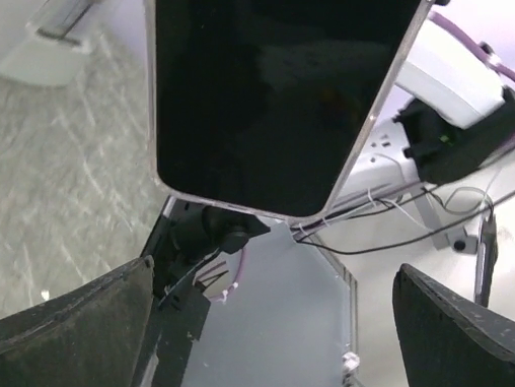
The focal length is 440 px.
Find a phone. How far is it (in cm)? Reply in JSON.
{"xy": [280, 47], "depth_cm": 13.1}
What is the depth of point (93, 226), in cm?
50.9
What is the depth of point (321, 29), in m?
0.126
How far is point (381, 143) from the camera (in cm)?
48.8
